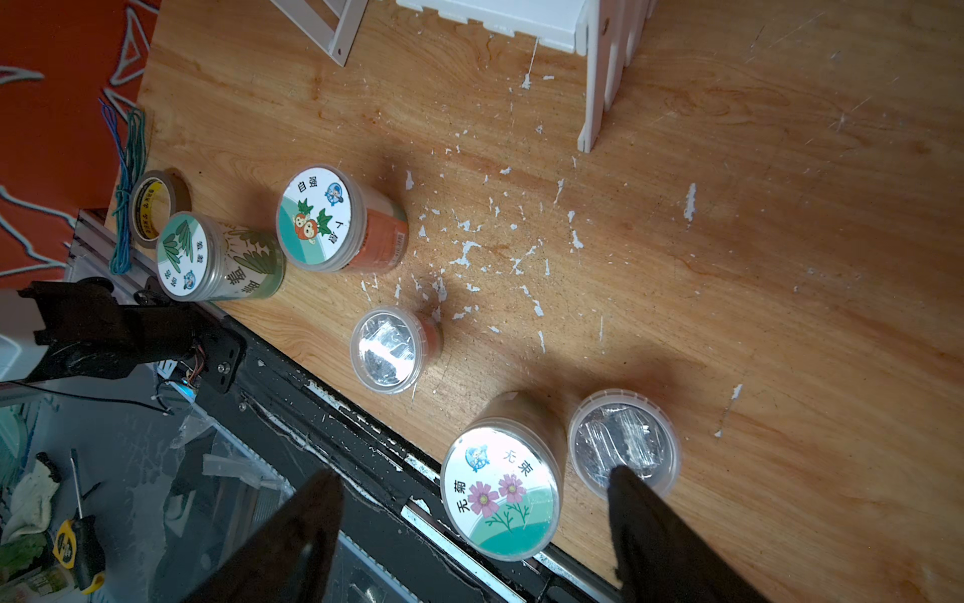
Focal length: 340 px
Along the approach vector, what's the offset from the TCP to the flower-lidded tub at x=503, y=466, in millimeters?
92
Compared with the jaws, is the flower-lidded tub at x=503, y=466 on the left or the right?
right
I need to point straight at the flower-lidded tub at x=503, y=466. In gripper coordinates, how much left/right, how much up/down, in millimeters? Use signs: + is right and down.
20, 109
